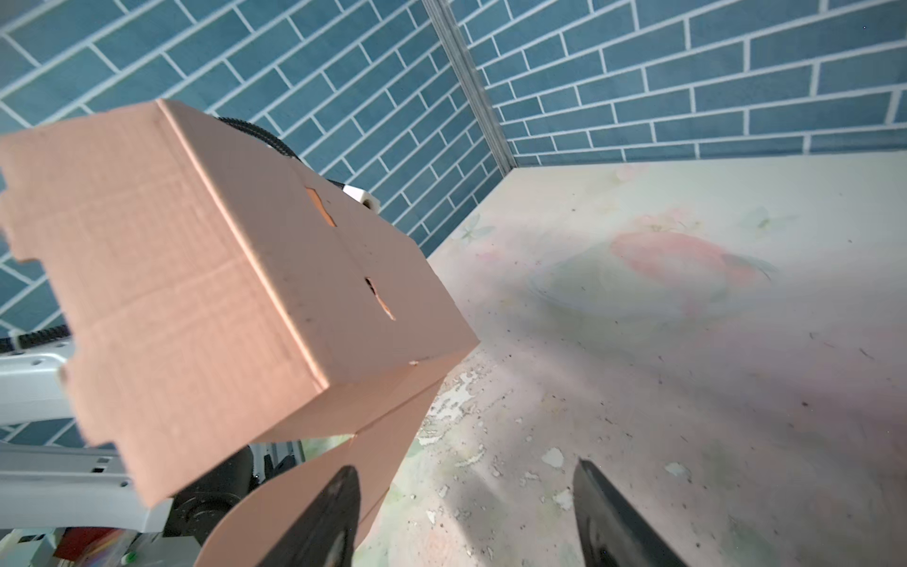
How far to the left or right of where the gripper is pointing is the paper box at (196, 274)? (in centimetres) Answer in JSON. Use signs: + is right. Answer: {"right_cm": -6.3}
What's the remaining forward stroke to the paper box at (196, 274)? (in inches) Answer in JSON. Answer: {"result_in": 0.4}
